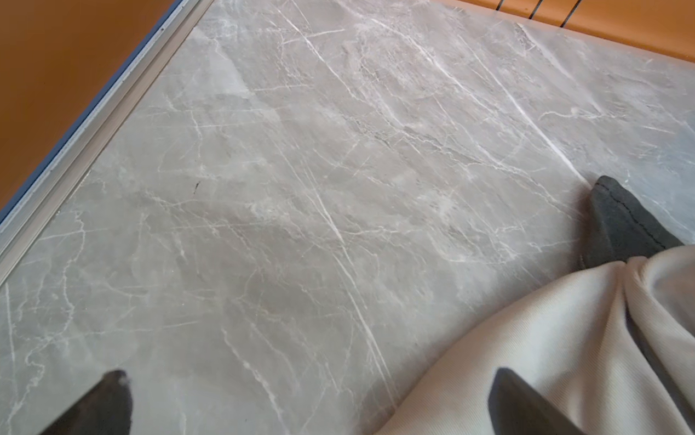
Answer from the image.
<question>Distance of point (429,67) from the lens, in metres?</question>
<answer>0.339 m</answer>
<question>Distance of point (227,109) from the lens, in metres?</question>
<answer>0.284 m</answer>
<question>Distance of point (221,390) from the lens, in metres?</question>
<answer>0.203 m</answer>
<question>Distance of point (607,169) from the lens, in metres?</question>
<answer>0.314 m</answer>
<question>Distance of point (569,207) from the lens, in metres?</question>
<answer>0.292 m</answer>
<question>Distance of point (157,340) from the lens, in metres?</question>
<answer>0.207 m</answer>
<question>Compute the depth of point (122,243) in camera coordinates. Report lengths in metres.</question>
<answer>0.227 m</answer>
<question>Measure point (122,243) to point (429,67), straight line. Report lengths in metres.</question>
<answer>0.287 m</answer>
